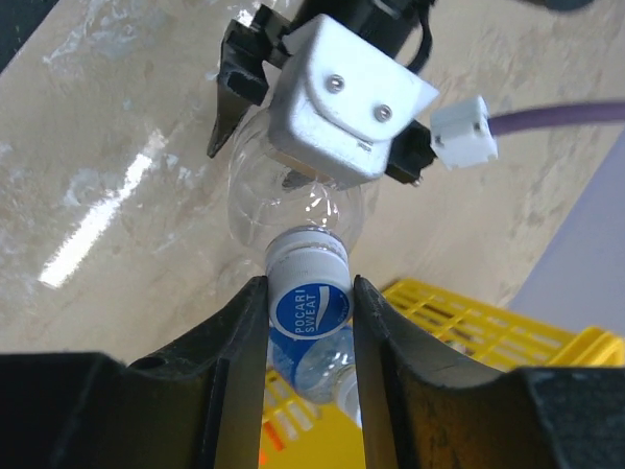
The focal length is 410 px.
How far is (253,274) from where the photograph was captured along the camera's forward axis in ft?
1.37

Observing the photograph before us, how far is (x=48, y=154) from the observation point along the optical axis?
30.3 cm

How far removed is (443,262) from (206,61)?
395 mm

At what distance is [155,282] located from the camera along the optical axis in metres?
0.37

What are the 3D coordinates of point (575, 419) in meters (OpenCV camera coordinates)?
(0.021, 0.015, 0.032)

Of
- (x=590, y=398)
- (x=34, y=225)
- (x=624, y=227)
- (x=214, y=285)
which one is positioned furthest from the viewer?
(x=624, y=227)

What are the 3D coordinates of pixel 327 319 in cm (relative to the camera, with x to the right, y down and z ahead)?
(0.5, 3.0, 14.4)

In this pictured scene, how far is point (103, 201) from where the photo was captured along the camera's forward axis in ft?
1.09

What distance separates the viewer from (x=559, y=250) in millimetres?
682

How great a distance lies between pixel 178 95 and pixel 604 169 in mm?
715

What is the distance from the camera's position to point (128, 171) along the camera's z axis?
334 millimetres

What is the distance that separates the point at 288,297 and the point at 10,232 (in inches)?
10.86

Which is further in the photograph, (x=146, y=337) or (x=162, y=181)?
(x=146, y=337)

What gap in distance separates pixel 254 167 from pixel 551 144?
0.59 metres

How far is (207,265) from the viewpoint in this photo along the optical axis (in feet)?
1.28

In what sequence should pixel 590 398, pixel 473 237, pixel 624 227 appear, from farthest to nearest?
pixel 624 227
pixel 473 237
pixel 590 398

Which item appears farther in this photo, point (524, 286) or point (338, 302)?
point (524, 286)

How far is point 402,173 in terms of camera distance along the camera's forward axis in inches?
6.00

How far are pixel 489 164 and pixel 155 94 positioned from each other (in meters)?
0.43

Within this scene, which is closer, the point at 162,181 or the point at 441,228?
the point at 162,181

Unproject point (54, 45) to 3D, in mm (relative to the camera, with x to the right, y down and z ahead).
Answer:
(-181, -133, 287)

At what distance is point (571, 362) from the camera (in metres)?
0.32

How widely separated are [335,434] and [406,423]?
317mm
